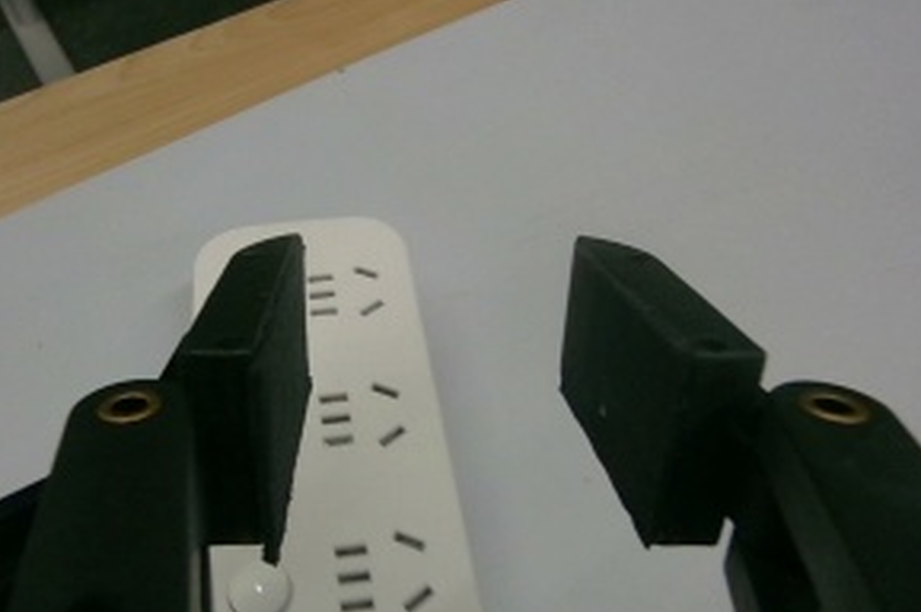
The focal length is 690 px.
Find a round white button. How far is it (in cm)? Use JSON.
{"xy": [259, 597], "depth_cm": 16.5}
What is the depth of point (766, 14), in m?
0.362
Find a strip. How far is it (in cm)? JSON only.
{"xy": [352, 470], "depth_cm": 18.3}
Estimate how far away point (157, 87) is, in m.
0.343
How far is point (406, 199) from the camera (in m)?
0.283
